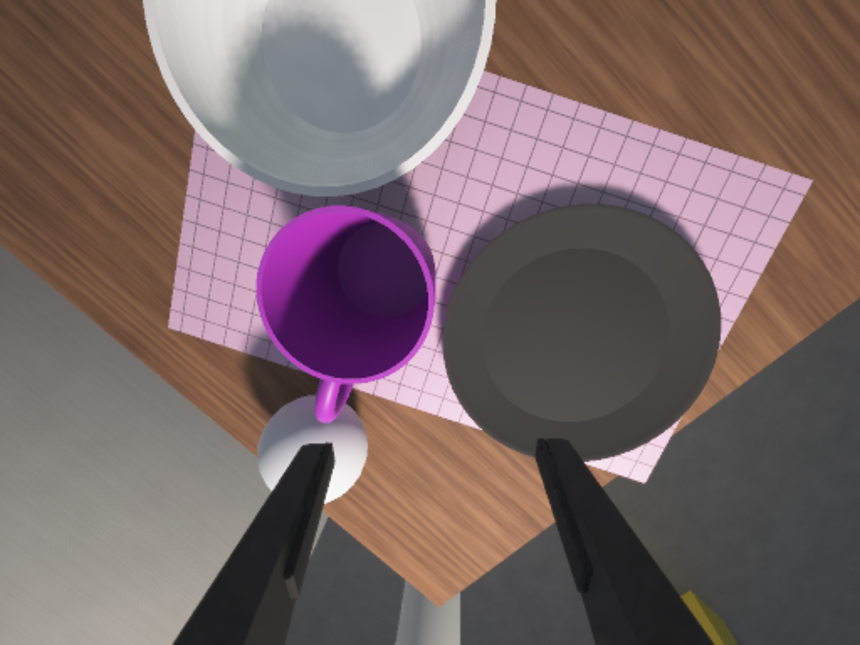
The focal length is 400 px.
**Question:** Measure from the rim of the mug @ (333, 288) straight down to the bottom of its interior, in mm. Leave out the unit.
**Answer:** 89

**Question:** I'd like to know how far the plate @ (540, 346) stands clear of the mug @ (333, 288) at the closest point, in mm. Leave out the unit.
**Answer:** 12

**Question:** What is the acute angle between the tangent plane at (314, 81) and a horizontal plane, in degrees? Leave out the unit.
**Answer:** 0

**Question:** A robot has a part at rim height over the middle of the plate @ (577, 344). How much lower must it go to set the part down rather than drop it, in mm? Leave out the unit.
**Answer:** 9

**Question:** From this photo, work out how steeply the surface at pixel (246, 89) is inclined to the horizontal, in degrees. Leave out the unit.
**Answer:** 41

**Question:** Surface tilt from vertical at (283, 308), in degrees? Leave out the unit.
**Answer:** 2

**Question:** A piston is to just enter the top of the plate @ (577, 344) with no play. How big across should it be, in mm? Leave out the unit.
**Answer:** 163

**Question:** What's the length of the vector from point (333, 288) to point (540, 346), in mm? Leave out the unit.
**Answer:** 136

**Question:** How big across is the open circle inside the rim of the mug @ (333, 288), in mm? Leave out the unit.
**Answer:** 70

